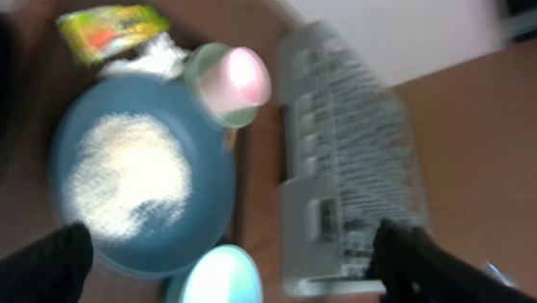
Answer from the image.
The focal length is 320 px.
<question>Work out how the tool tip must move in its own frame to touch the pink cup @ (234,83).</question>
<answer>right: 0.1 cm / down: 4.4 cm / forward: 29.1 cm</answer>
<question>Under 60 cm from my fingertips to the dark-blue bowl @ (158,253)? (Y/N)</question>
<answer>Y</answer>
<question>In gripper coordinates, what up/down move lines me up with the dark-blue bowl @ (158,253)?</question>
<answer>down: 18.6 cm</answer>
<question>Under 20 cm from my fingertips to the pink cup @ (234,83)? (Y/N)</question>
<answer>N</answer>
